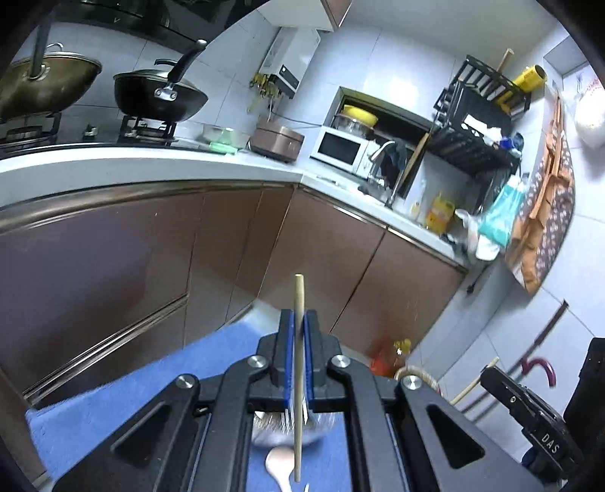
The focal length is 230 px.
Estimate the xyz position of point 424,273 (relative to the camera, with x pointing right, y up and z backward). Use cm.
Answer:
(56.9, -8.7, -94.7)

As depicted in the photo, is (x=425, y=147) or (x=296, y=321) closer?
(x=296, y=321)

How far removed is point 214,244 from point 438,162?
142.4cm

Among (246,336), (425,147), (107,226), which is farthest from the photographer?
(425,147)

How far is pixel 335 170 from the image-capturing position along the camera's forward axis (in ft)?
4.911

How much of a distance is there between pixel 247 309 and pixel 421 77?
1.954 meters

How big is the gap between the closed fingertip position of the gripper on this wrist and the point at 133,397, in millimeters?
374

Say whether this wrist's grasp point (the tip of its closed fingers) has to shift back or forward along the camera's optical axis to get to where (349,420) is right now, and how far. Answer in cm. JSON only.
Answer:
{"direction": "back", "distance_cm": 7.3}

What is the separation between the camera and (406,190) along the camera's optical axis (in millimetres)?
1378

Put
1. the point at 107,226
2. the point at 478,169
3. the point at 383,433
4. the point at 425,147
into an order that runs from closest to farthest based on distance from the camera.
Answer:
the point at 383,433 < the point at 107,226 < the point at 478,169 < the point at 425,147

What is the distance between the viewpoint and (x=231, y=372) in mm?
73

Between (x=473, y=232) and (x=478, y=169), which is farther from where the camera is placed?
(x=478, y=169)

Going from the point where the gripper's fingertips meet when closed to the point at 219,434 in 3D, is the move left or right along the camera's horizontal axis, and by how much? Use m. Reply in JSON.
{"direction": "left", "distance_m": 0.021}

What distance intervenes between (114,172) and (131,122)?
1.405 ft

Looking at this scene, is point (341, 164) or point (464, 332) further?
point (341, 164)

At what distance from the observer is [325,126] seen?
1422 mm

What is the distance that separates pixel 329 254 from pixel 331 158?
0.758 m

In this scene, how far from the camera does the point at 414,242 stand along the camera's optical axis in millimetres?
930

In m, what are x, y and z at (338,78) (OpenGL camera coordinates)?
(0.282, 1.259, -1.297)

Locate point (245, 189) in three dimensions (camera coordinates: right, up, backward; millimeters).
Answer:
(-162, 195, -663)

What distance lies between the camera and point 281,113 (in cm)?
148.4

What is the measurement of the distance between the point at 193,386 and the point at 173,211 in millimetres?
454

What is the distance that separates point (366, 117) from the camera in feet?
4.403

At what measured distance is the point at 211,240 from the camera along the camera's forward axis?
627 mm

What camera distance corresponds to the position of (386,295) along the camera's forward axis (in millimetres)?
1037

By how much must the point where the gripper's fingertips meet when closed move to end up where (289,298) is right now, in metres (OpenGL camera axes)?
(-0.052, -0.201, -1.103)

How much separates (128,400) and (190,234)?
1.321 feet
